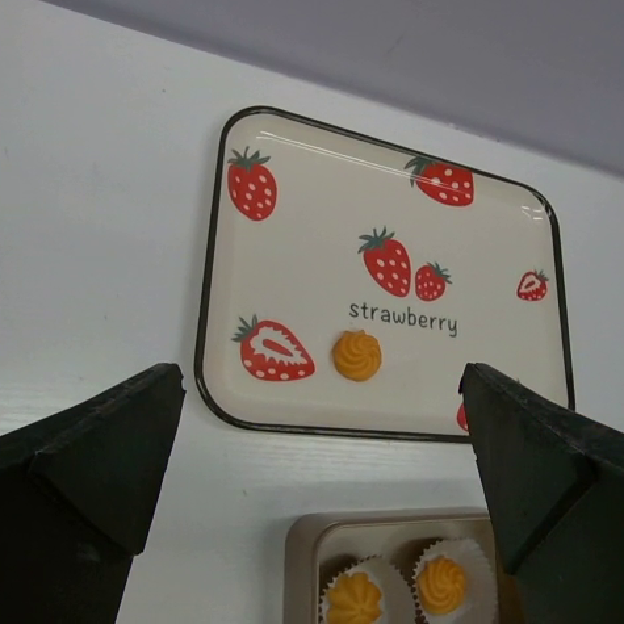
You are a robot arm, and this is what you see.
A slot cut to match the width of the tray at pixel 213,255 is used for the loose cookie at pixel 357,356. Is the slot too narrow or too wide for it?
too wide

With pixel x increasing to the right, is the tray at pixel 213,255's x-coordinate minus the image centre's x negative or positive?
negative

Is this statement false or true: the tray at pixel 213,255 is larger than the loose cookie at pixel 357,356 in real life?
true

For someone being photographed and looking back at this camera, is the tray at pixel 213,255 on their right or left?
right

